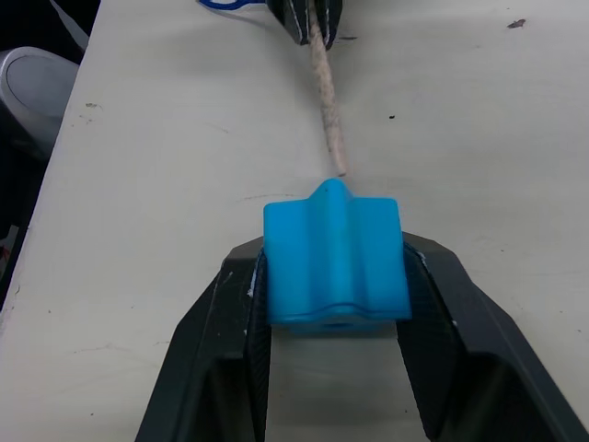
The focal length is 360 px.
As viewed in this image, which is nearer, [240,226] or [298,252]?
[298,252]

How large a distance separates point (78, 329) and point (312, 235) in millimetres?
68

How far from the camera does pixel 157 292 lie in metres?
0.099

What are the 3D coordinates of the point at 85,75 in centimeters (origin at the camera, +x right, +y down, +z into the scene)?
(-7.7, -5.3, 13.2)

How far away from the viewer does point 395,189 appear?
104mm

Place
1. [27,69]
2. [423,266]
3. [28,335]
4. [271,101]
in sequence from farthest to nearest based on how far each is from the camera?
[27,69] > [271,101] > [28,335] > [423,266]

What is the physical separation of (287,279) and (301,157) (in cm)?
4.7

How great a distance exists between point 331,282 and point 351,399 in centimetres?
3.1

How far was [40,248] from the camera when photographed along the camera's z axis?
0.344 ft

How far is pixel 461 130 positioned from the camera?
0.112m

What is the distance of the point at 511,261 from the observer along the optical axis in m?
0.095

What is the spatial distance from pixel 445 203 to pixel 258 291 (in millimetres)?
62

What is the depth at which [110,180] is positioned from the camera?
0.371 feet

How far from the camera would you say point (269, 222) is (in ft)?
0.280

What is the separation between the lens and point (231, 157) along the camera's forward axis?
11.4 centimetres

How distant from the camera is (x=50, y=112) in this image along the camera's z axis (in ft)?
0.958

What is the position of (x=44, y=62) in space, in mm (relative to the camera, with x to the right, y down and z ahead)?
(-209, -131, 299)

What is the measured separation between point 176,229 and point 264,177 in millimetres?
30

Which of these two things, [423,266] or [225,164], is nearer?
[423,266]

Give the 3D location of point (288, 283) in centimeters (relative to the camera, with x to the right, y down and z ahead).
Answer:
(-0.1, 1.4, 7.8)

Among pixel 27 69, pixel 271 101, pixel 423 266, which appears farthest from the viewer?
pixel 27 69

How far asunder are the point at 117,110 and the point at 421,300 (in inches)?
4.53
